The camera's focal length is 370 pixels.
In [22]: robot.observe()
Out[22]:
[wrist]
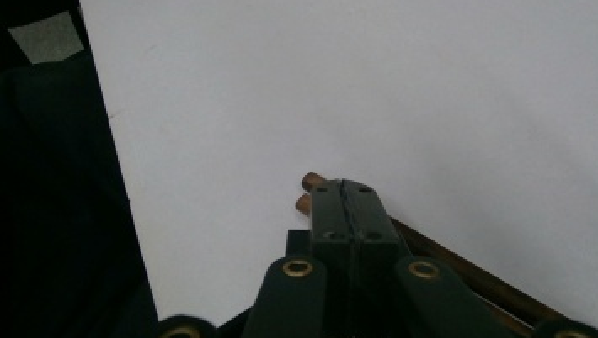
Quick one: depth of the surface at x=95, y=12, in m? 0.225
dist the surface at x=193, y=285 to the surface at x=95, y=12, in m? 0.187
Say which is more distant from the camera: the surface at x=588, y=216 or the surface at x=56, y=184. surface at x=56, y=184
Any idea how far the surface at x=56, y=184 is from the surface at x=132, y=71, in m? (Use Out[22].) 0.127
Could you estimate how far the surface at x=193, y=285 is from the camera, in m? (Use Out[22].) 0.130
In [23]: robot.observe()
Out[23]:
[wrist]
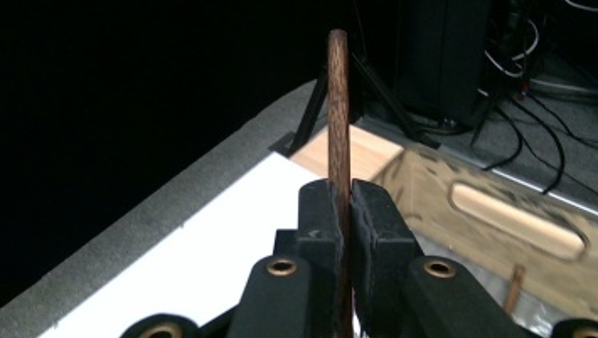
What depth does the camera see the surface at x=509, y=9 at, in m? 1.289
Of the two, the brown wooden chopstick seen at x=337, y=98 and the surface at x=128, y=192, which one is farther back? surface at x=128, y=192
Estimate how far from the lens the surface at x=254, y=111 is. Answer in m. 1.452
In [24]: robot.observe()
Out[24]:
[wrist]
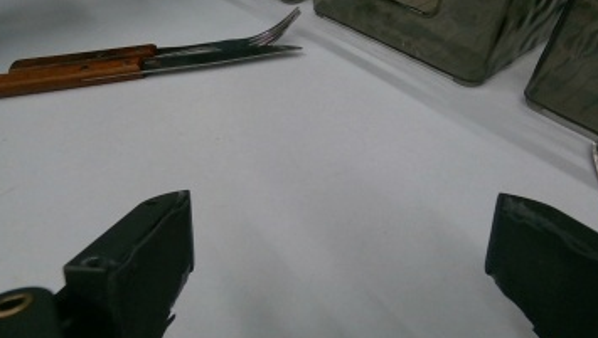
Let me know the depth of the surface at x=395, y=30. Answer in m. 0.236
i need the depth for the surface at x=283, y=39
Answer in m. 0.271
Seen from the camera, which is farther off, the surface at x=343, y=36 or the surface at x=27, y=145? surface at x=343, y=36
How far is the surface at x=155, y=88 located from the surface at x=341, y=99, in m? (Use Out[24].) 0.121
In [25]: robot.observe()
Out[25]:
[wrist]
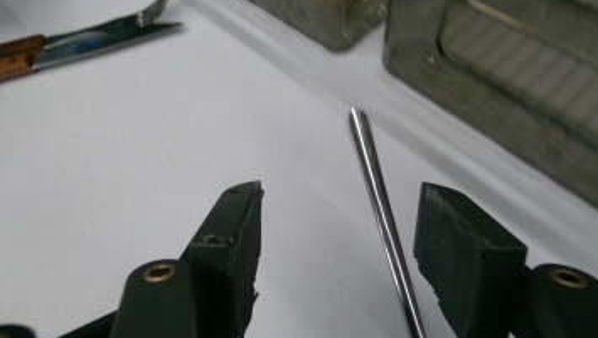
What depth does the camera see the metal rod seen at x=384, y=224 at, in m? 0.168
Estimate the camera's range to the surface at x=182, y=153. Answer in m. 0.203
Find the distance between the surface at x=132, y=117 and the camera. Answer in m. 0.223
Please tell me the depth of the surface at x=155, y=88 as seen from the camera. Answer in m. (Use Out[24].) 0.240
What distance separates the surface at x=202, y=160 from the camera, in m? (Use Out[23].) 1.366
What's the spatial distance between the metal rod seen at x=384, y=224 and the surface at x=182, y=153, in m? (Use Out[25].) 0.115
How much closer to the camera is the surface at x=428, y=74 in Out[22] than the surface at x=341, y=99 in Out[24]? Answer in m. 0.057
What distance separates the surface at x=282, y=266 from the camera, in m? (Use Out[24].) 0.145
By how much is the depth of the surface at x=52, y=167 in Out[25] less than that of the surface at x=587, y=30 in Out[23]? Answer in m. 0.962
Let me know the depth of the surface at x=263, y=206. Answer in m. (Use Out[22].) 0.141
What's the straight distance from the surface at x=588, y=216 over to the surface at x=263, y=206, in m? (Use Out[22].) 0.112
